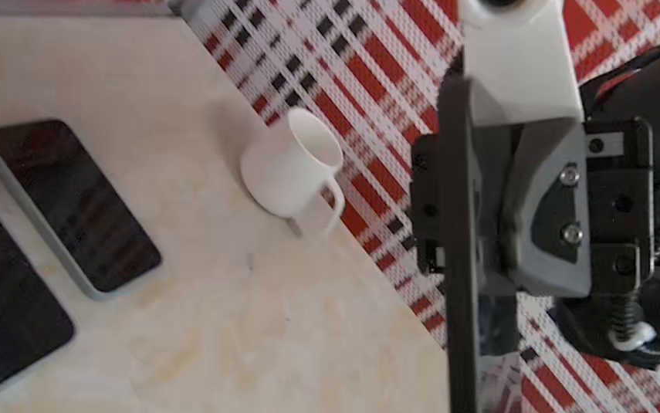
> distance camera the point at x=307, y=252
0.601 meters
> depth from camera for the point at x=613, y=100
0.273 meters
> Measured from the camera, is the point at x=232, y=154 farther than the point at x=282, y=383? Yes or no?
Yes
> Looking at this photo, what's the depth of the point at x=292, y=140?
0.545 meters
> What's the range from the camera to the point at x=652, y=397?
0.674 meters
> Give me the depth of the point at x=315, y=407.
0.474 meters
